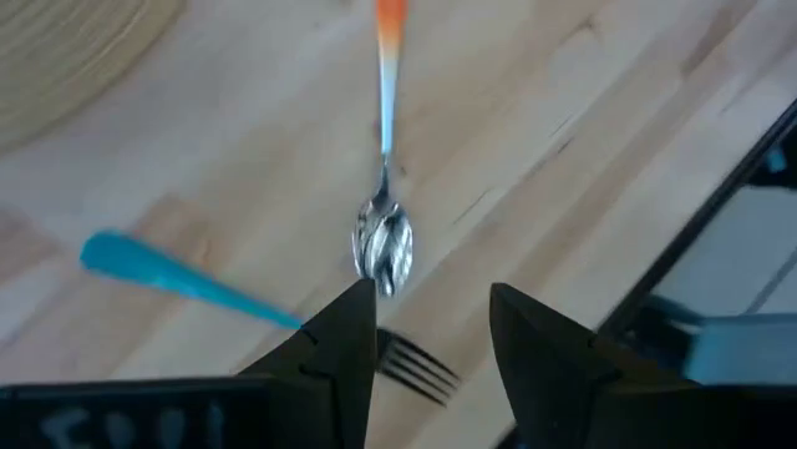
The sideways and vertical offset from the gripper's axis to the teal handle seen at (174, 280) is 12.2 centimeters left and 3.6 centimeters down.
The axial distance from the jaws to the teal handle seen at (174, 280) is 8.0 centimeters.
